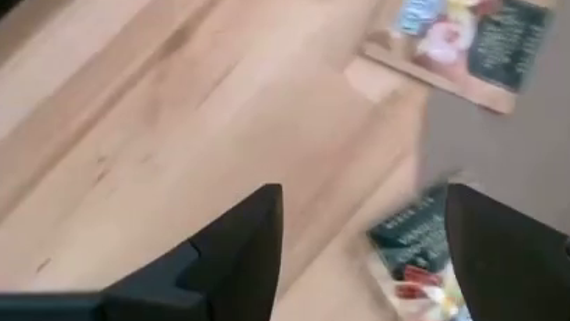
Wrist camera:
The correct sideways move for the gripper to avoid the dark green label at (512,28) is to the left.
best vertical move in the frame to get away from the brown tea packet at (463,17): down
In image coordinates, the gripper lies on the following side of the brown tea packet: left.
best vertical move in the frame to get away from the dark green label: down
